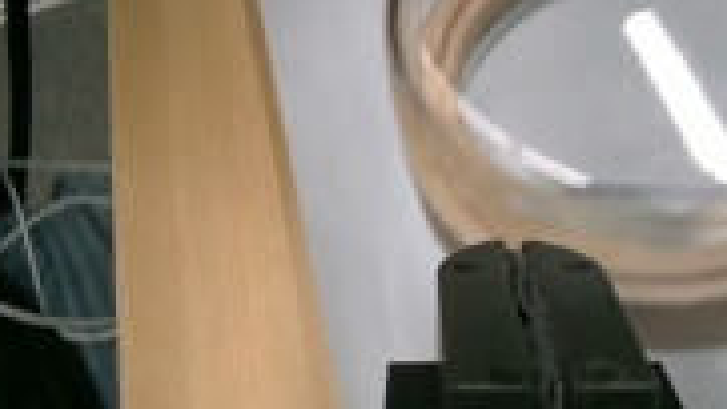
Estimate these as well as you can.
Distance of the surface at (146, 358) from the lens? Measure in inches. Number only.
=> 9.4
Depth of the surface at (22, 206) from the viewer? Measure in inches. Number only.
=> 13.3
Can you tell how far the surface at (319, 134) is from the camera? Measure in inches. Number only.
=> 10.1
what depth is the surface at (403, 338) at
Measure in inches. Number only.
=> 8.6
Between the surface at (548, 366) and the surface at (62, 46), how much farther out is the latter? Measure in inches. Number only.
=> 36.7
